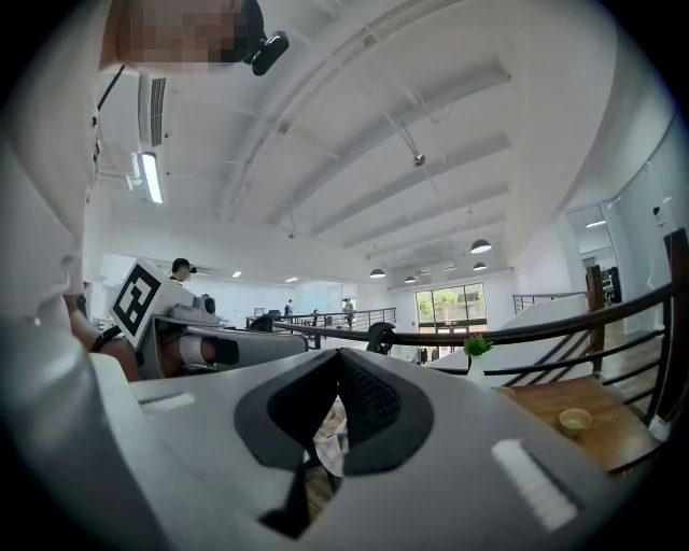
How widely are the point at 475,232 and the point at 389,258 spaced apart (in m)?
3.55

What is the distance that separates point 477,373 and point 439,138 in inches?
132.68

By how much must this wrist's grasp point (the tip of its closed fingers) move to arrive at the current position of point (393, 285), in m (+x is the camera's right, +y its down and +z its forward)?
(2.397, 0.645, 7.154)

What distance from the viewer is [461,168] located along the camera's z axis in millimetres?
2667

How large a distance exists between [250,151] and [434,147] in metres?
3.12

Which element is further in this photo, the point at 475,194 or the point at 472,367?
the point at 475,194

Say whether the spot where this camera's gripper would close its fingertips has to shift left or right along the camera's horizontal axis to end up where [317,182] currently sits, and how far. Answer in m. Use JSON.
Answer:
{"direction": "left", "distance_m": 0.476}

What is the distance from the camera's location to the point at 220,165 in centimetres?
223.3

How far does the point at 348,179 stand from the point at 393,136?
1.42 meters

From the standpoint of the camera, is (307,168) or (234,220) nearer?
(307,168)

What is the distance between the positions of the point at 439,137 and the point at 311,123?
2.15 m

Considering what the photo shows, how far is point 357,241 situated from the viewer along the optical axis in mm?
5874

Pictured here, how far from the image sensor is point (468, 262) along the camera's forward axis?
19.568 ft

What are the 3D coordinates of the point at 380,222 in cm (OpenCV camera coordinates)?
(125.1, -153.4, 500.7)

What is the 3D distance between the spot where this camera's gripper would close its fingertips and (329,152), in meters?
3.09

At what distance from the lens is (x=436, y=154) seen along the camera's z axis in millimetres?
2485

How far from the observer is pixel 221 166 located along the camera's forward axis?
2259 mm

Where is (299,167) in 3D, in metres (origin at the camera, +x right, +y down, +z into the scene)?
(-0.776, -1.942, 2.738)

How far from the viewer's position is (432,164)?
8.981ft

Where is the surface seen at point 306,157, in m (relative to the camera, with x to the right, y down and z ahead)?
(-0.615, -1.997, 2.532)

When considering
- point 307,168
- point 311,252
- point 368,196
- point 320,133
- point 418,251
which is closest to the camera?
point 320,133

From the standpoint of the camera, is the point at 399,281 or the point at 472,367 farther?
the point at 399,281

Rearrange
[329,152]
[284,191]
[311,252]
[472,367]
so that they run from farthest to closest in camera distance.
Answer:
[311,252]
[284,191]
[329,152]
[472,367]

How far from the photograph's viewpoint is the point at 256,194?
10.789 ft

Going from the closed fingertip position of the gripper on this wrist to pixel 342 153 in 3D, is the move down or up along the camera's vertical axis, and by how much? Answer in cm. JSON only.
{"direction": "up", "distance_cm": 209.3}

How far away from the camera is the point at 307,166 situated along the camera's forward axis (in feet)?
8.97

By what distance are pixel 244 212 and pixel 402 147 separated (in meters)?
3.98
